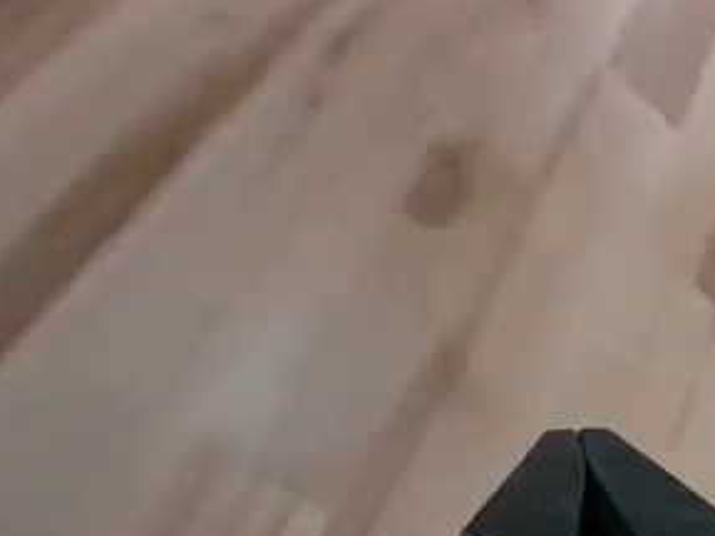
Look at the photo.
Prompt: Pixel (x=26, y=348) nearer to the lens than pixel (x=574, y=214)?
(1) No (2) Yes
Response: 2

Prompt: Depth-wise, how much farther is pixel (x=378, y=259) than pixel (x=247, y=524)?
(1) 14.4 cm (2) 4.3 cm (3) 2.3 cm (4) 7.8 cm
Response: 2

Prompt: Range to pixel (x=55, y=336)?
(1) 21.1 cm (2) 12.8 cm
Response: 1

